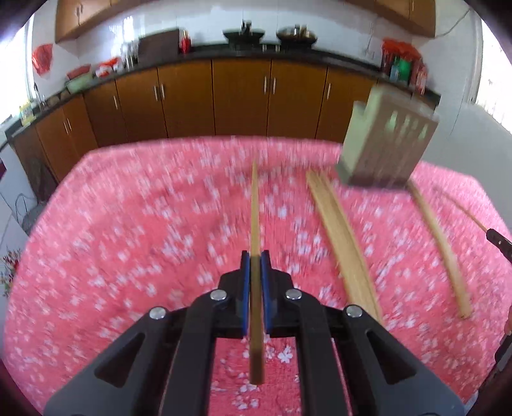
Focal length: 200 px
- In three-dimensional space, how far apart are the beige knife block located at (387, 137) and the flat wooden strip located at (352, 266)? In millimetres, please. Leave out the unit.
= 163
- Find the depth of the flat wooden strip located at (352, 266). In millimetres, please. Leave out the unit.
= 169
